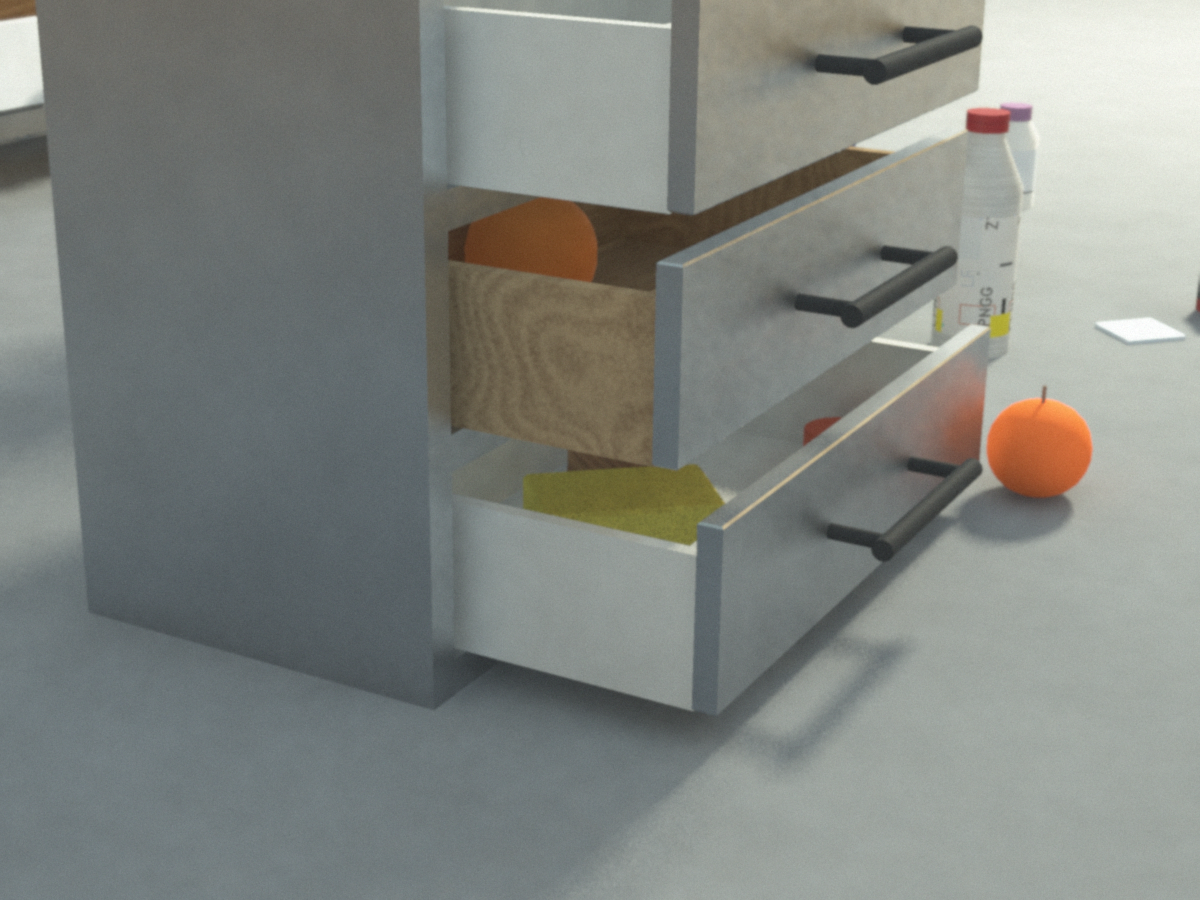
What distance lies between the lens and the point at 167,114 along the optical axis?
0.846 meters

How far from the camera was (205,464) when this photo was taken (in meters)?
0.897

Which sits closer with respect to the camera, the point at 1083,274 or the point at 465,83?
the point at 465,83

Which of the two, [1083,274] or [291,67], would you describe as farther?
[1083,274]

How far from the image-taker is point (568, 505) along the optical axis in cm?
97.3

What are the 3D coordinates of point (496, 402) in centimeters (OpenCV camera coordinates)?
(-4.5, -2.1, 84.0)

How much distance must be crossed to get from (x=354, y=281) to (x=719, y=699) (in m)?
0.235

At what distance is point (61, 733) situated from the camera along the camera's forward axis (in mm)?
849

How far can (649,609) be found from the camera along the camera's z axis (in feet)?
2.732

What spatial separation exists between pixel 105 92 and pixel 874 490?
0.407 meters

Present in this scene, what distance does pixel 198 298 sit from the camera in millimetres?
868

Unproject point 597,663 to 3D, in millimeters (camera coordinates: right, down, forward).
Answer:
(-1, 94, 855)

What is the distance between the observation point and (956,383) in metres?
1.043

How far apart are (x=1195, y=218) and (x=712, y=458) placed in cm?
85.9

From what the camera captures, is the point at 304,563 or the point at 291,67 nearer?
the point at 291,67

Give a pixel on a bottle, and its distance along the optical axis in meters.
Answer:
(985, 237), 1.350 meters

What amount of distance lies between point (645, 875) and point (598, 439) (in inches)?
7.23

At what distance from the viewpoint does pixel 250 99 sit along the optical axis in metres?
0.821
